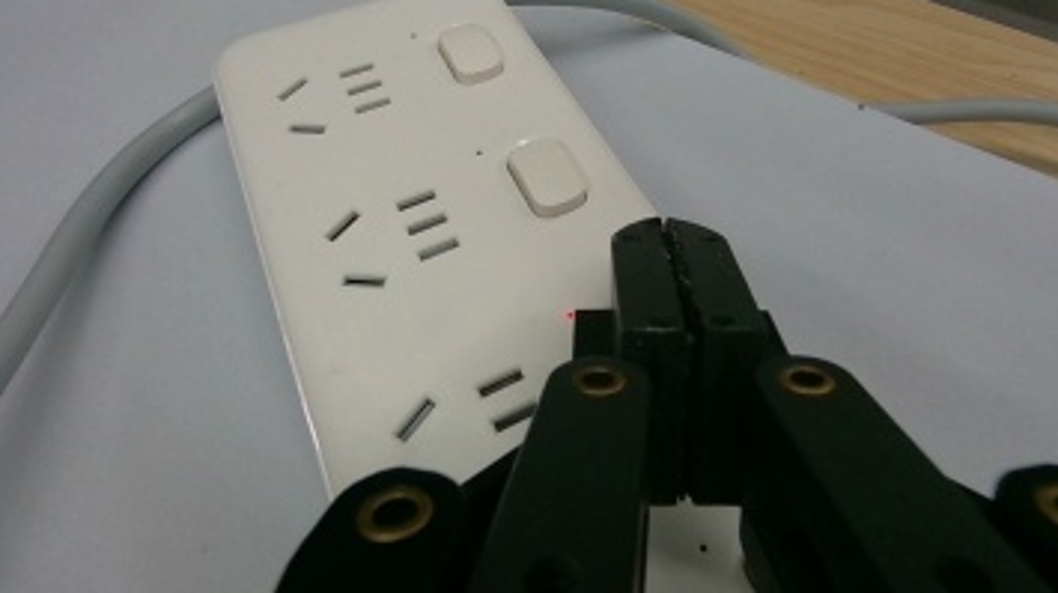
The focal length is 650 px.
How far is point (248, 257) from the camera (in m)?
0.15
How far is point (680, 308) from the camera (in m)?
0.08
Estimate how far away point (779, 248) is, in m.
0.16
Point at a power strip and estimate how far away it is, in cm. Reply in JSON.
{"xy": [442, 195], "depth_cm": 12.6}
